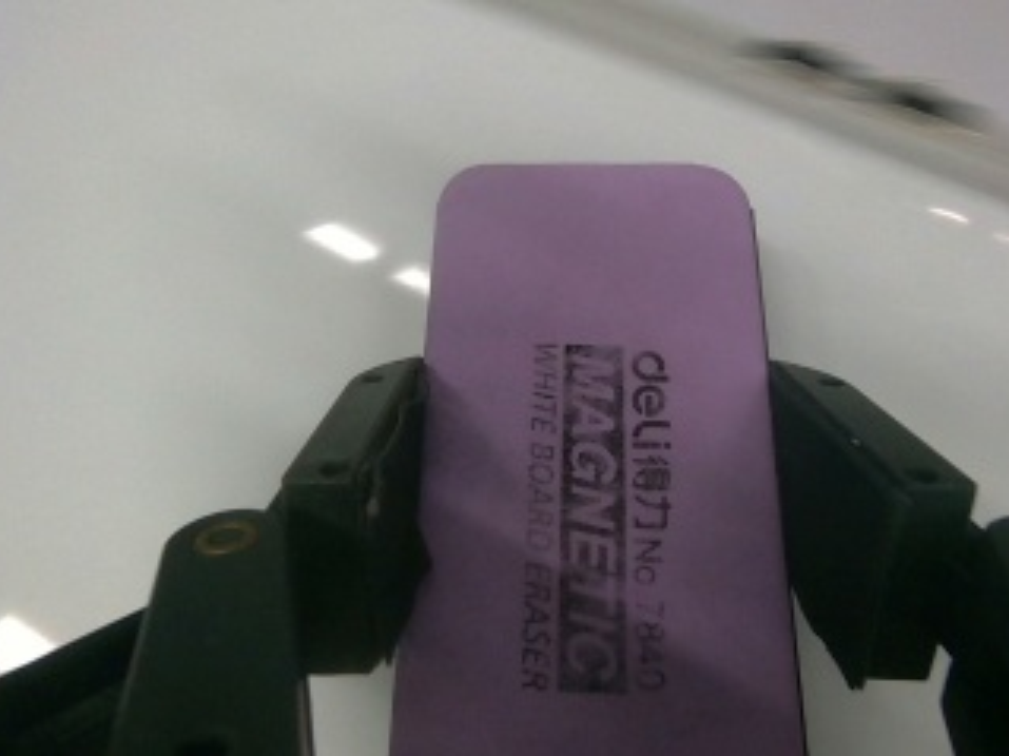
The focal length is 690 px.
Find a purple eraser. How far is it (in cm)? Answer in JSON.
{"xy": [596, 643], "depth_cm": 8.0}
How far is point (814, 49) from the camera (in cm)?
15.5
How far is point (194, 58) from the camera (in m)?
0.16
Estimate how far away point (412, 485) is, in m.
0.08
